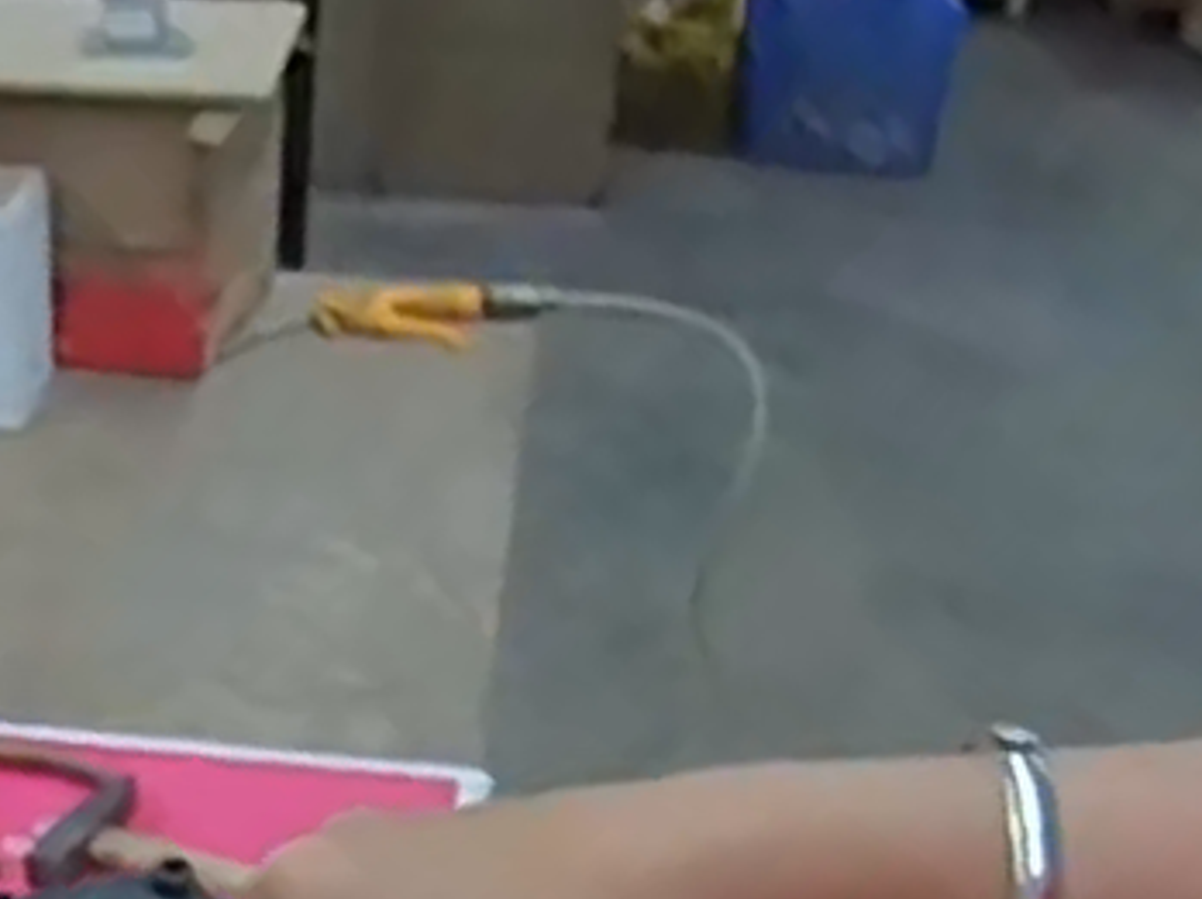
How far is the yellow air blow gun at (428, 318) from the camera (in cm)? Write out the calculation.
Endpoints: (307, 312), (543, 312)
Physical size ~ 18.1 cm
Size in pixels = 543 - 307 = 236 px
Focal length ~ 1990 px
Depth = focal length * physical size / size in pixels = 1990 * 18.1 / 236 = 152.6 cm
